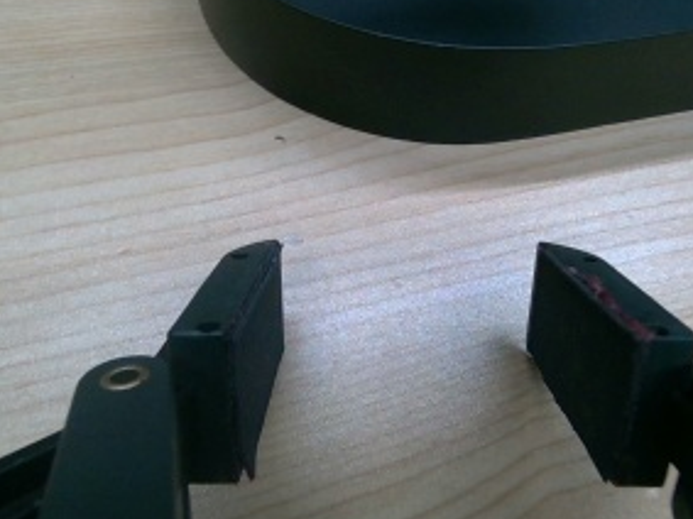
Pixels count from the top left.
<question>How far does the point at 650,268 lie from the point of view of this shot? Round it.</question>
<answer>12 centimetres</answer>
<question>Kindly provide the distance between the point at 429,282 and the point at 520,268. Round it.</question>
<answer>2 centimetres</answer>
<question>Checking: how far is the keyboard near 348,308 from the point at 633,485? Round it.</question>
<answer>There isn't a keyboard in this view.</answer>
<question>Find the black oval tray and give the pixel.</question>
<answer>525,77</answer>
